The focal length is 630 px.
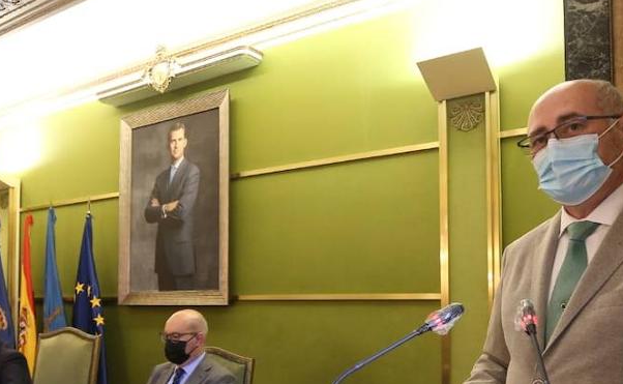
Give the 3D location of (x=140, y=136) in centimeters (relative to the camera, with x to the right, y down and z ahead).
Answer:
(-139, -44, 513)

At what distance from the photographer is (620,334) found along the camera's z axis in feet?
3.64

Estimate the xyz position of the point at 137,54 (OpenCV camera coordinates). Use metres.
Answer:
(-1.45, -1.13, 5.33)

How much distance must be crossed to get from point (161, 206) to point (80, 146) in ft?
4.29

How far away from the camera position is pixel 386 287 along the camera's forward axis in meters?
3.82

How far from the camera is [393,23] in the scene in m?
4.08

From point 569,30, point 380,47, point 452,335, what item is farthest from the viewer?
point 380,47

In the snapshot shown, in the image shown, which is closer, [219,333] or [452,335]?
[452,335]

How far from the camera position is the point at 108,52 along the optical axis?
5355 mm

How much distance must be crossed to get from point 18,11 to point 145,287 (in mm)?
2179

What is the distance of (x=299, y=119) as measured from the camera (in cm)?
437

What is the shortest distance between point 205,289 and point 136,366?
1007 millimetres

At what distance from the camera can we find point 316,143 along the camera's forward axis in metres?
4.27

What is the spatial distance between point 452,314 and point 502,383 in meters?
0.44

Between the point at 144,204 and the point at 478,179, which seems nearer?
the point at 478,179

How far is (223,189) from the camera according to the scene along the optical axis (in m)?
4.55

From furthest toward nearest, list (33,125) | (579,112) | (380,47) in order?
(33,125)
(380,47)
(579,112)

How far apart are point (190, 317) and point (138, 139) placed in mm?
2448

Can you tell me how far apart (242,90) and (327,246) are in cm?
137

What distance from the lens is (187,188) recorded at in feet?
15.6

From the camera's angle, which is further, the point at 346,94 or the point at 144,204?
the point at 144,204

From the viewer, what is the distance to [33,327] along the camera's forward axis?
546cm

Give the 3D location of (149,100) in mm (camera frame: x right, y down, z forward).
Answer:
(-1320, -724, 5181)
